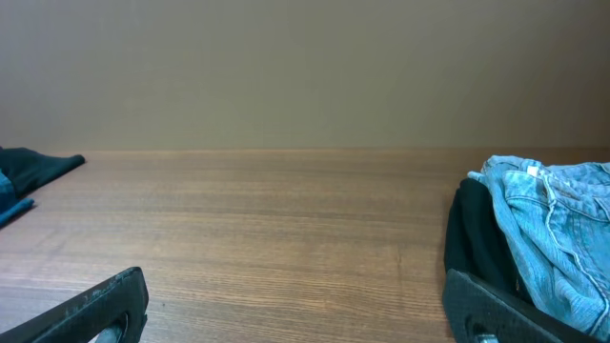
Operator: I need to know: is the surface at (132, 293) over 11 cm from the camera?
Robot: nope
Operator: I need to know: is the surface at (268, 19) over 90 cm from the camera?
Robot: nope
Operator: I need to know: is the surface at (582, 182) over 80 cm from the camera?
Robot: nope
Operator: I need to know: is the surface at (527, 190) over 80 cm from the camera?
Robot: nope
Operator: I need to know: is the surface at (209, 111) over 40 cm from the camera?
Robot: yep
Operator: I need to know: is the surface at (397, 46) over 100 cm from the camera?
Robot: nope
